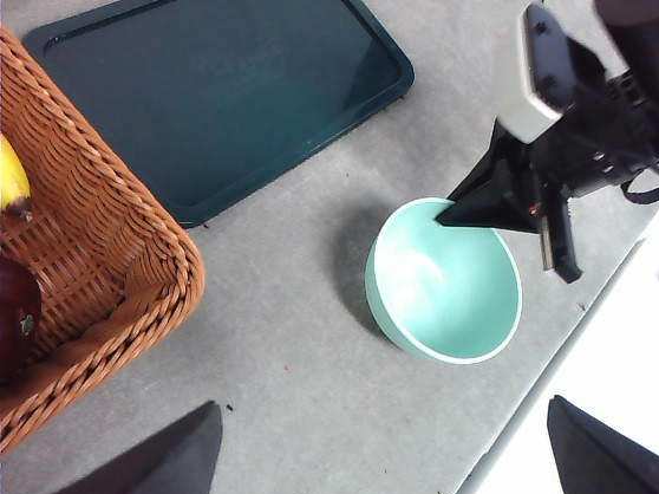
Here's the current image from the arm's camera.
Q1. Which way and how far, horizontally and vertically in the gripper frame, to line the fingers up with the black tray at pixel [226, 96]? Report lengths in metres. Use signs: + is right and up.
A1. [-0.120, 0.062]

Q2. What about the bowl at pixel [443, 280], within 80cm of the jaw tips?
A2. Yes

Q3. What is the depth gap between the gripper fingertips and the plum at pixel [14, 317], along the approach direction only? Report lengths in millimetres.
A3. 138

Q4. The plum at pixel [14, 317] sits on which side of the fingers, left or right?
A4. left

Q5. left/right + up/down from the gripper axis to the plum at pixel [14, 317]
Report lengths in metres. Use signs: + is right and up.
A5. [-0.185, -0.037]

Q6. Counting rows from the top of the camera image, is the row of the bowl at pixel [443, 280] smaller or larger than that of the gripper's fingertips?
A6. Smaller

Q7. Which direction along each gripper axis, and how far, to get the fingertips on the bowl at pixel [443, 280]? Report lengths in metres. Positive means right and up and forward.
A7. [0.044, -0.076, 0.297]

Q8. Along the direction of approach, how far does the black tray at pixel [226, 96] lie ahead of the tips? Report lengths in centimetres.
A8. 31.7

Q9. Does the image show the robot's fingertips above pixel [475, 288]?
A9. No

